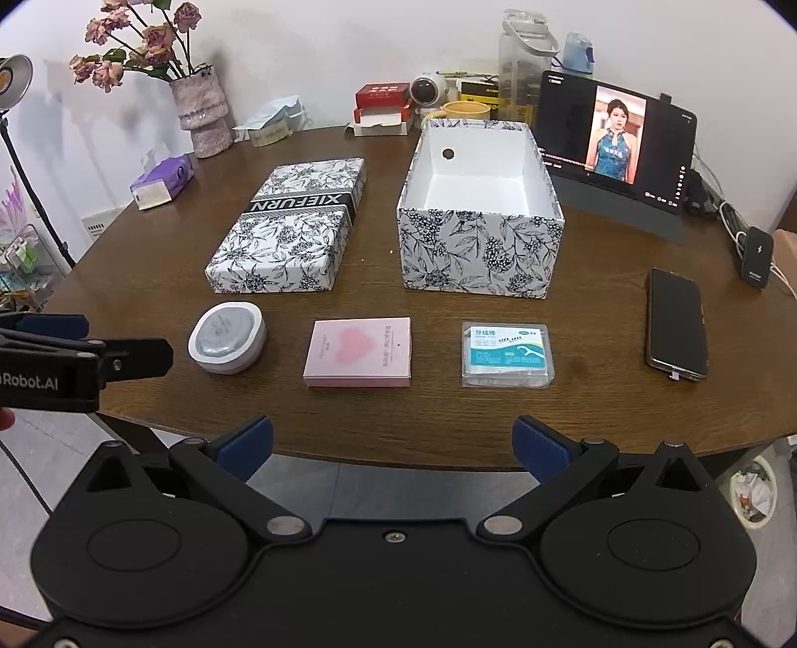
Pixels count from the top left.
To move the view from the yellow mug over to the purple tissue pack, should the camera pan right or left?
Left.

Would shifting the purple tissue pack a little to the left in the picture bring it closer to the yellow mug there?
No.

